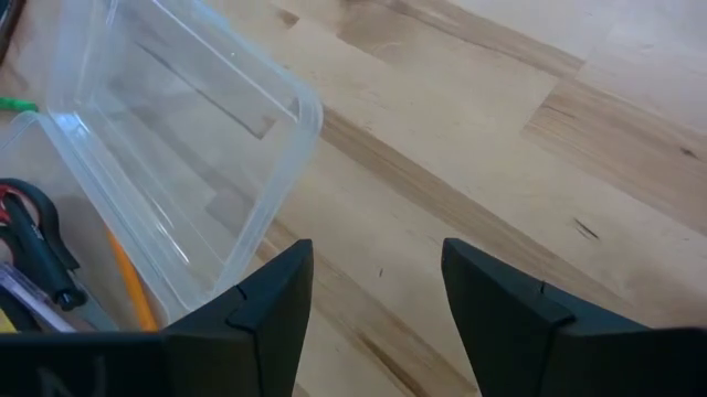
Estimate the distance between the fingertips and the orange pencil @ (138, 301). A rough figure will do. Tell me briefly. My estimate: 19 centimeters.
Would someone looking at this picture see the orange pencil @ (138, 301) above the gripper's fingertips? No.
